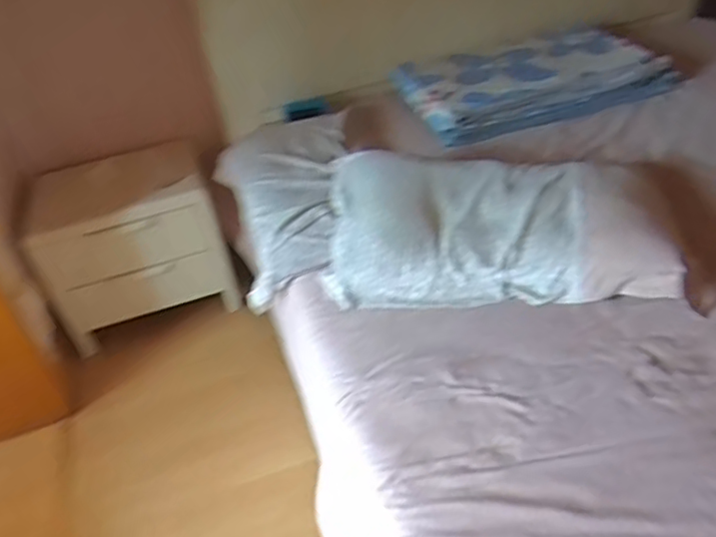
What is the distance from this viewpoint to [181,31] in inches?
68.85

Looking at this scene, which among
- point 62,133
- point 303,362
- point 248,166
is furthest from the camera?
point 62,133

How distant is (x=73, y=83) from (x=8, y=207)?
0.395 m

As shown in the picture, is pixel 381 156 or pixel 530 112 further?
pixel 530 112

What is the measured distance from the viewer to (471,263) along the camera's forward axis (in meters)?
1.208

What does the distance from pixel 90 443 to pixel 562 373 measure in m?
1.356

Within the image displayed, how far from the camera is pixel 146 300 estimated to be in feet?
6.211

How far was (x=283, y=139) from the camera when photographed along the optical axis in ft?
5.262

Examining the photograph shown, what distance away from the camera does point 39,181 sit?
1.811 m

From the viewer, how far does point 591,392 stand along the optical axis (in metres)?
0.986

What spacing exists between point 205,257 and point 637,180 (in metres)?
1.218

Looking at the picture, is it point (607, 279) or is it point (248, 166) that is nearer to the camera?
point (607, 279)

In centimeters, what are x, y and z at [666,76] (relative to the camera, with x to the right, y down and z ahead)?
(82.4, -51.3, 166.9)

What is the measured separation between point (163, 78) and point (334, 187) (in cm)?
75.8

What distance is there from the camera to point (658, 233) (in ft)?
3.762

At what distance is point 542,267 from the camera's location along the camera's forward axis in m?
1.190

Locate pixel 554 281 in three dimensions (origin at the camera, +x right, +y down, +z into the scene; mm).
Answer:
(370, 25, 1177)

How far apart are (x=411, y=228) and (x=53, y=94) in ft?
3.745

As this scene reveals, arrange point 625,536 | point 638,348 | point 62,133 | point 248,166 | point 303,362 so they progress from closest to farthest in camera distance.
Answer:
point 625,536, point 638,348, point 303,362, point 248,166, point 62,133

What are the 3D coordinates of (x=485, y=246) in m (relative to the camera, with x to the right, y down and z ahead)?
(0.251, -0.044, 1.228)

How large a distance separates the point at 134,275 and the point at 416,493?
1260 mm

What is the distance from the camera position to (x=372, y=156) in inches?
54.29

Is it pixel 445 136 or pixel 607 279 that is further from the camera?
pixel 445 136
